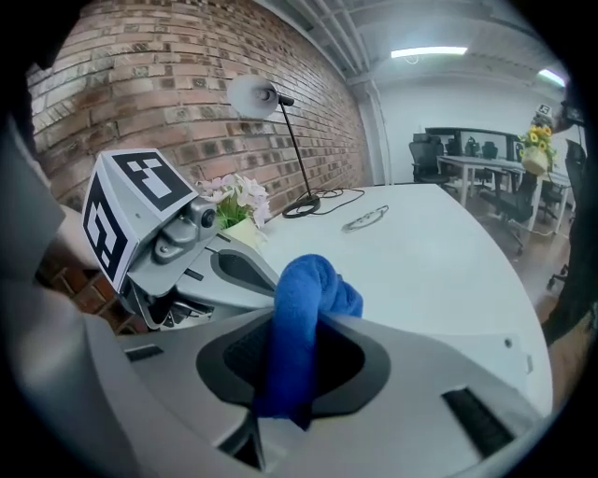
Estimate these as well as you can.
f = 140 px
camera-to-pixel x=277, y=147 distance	54.5 centimeters
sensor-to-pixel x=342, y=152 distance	123.4 centimeters
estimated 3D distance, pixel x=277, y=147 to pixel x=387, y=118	345.3 centimeters
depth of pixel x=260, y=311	9.4 centimeters
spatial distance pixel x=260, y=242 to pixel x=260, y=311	26.3 centimeters
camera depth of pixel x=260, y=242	34.5 centimeters
